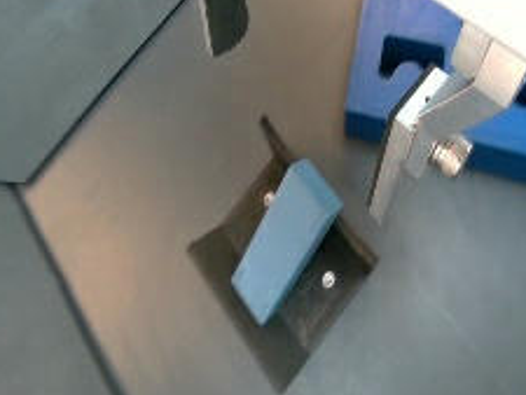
Operator: What's the grasp width for the block @ <302, 209>?
Robot: The block @ <302, 209>: about 4.5 centimetres.
